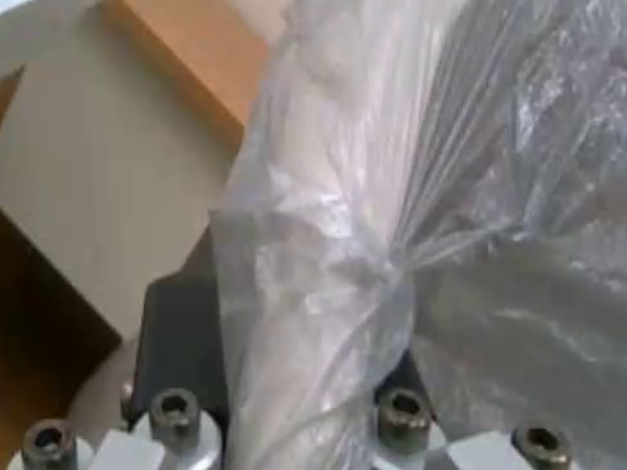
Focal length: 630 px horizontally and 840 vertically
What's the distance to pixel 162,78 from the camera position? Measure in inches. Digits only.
16.4
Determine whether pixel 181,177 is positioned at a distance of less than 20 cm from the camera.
no
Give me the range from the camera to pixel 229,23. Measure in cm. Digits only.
65.1
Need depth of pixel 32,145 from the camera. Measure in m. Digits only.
0.439
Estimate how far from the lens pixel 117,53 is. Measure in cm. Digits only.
41.8
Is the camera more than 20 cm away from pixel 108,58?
yes
